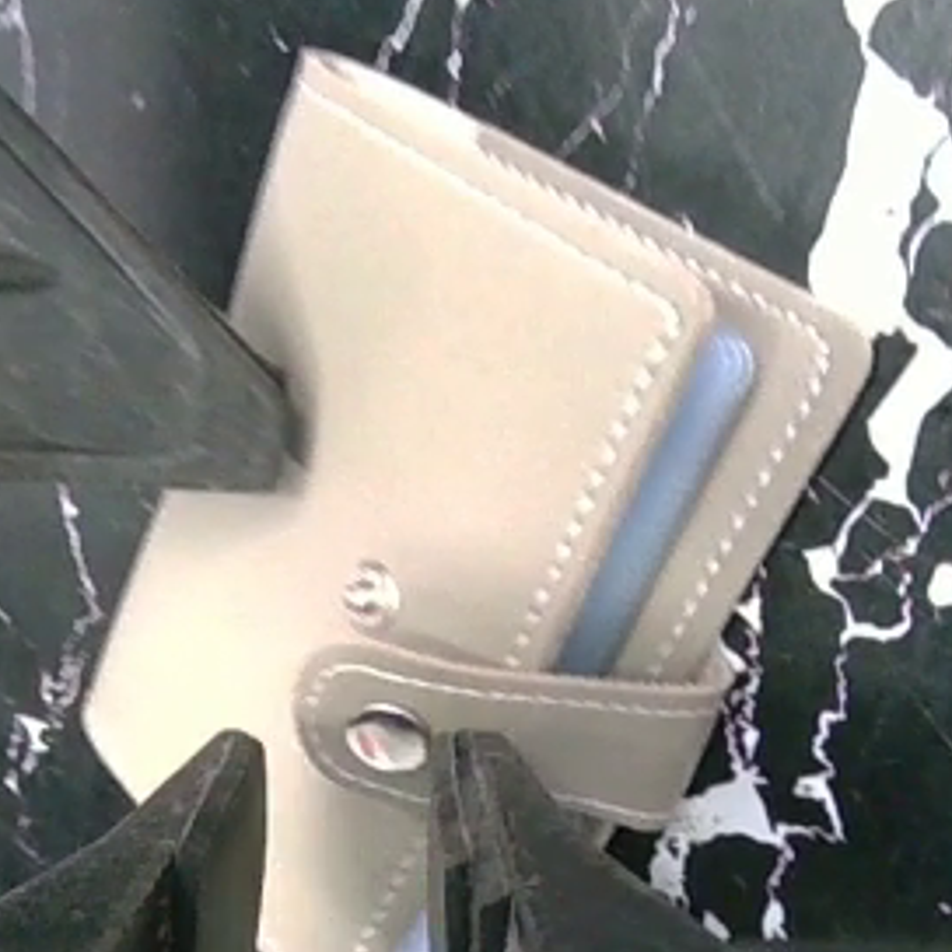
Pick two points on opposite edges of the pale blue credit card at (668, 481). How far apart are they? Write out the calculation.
Physical size ≈ 4.2 cm
Edges: (573, 673), (743, 332)
Size in pixels = √((743 − 573)² + (673 − 332)²) = 381 px
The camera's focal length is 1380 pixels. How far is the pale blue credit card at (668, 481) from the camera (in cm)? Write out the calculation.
Depth = focal length × physical size ÷ size in pixels = 1380 × 4.2 ÷ 381 = 15.2 cm
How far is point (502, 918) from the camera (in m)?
0.092
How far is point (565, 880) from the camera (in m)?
0.098
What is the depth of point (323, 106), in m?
0.170
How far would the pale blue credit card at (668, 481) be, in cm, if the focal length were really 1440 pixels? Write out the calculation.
Depth = focal length × physical size ÷ size in pixels = 1440 × 4.2 ÷ 381 = 15.9 cm
